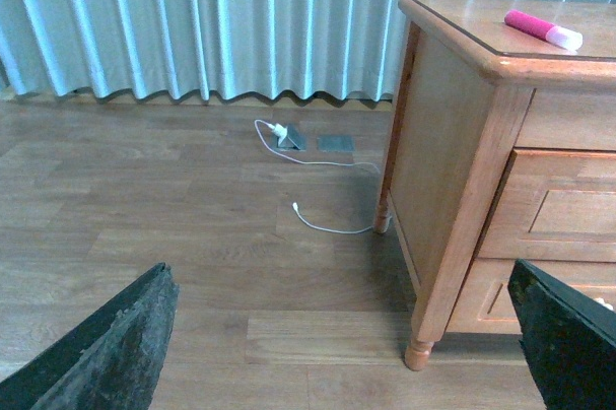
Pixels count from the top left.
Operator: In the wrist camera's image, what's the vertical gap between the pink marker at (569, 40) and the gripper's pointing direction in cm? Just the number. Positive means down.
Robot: -0.6
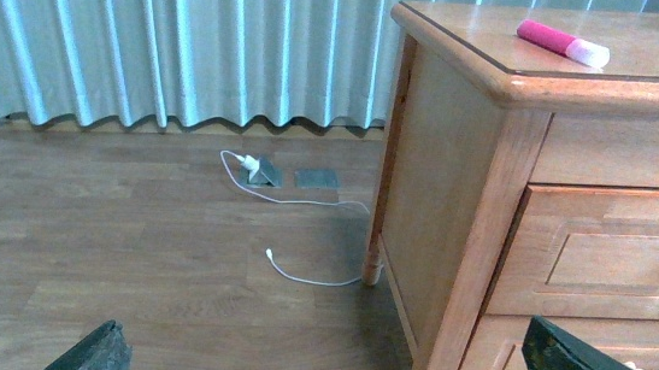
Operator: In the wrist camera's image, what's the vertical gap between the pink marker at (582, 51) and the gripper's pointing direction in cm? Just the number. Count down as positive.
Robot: -0.8
